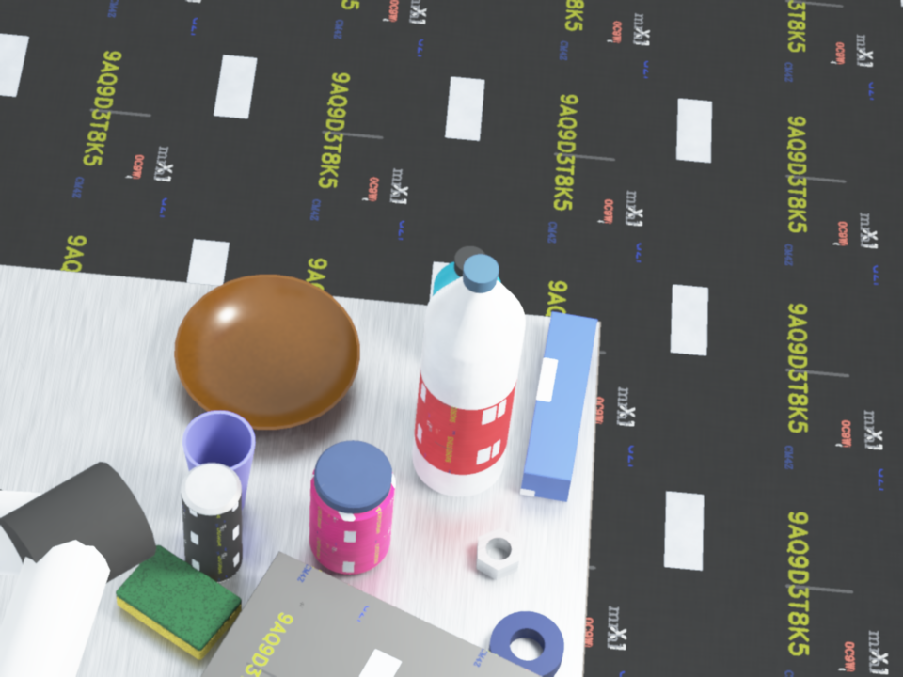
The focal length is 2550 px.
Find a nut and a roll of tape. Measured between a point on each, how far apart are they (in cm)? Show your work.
Nut: at (501, 543), depth: about 236.5 cm
Roll of tape: at (534, 631), depth: about 230.9 cm
Difference across the image: about 8.1 cm
Depth difference = 236.5 - 230.9 = 5.6 cm
Distance = sqrt(difference across the image^2 + depth difference^2) = sqrt(8.1^2 + 5.6^2) = 9.8 cm
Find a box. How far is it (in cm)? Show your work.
Position in the image: (559, 407)
Edges: (537, 403), (582, 410)
Span in the image = sqrt((582 - 537)^2 + (410 - 403)^2) = 46 px
True span: about 4.4 cm
Depth = focal length * true span / span in the image = 2550 * 4.4 / 46 = 243.9 cm
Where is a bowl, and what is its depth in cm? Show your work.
Position in the image: (267, 351)
Edges: (183, 318), (353, 382)
Span in the image = sqrt((353 - 183)^2 + (382 - 318)^2) = 182 px
True span: about 17.8 cm
Depth = focal length * true span / span in the image = 2550 * 17.8 / 182 = 249.4 cm
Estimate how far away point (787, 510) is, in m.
3.425
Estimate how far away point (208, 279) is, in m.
3.577
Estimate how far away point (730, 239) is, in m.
3.671
